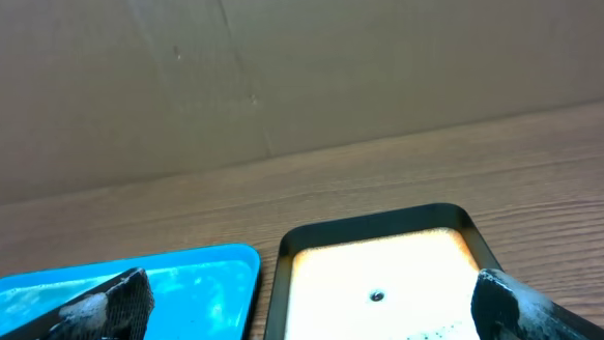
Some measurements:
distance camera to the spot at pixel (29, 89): 66 cm
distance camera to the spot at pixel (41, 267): 51 cm
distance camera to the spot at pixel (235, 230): 47 cm
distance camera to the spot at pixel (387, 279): 31 cm
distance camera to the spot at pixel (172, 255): 43 cm
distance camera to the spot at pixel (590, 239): 31 cm
